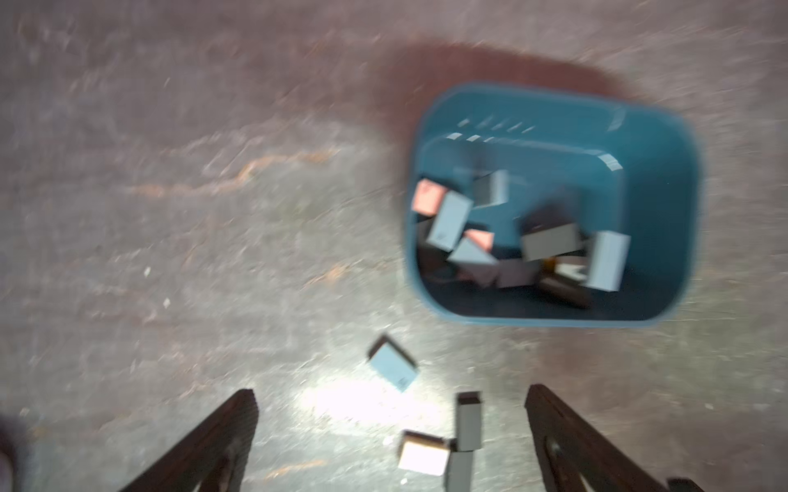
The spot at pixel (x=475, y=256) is two centimetres above the tabletop.
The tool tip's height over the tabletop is seventeen centimetres.
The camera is twenty-six centimetres above the tabletop.
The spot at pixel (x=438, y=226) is two centimetres above the tabletop.
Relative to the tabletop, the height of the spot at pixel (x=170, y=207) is zero centimetres.
